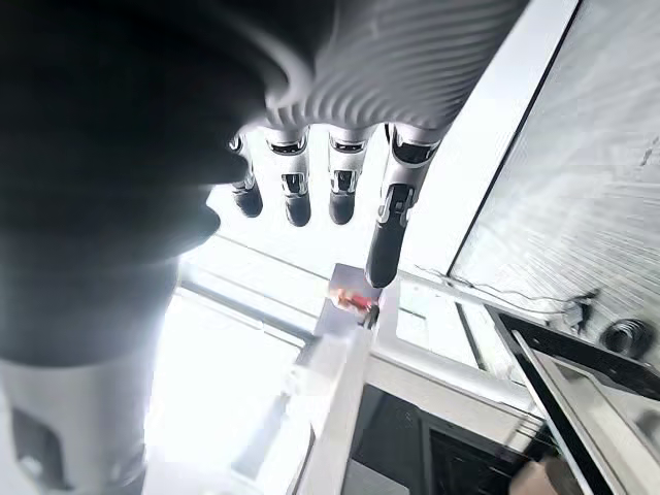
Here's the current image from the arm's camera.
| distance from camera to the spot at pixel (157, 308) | 67 mm |
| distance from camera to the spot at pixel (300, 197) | 195 mm |
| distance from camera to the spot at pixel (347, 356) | 567 mm |
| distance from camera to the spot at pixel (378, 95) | 74 mm |
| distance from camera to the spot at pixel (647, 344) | 884 mm |
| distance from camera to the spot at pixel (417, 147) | 107 mm |
